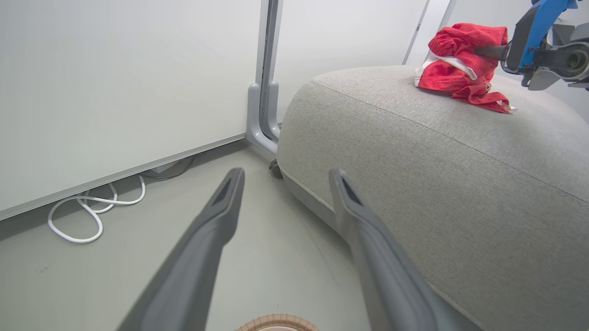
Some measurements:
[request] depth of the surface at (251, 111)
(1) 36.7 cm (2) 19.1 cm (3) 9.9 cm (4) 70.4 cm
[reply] (4)
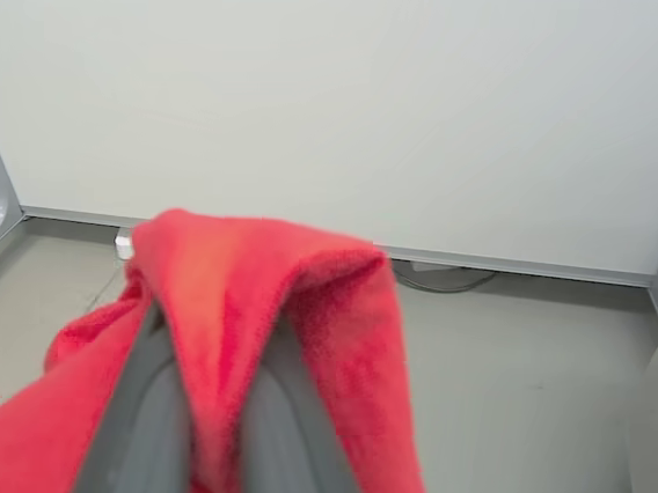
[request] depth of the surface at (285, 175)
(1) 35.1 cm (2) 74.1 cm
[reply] (2)
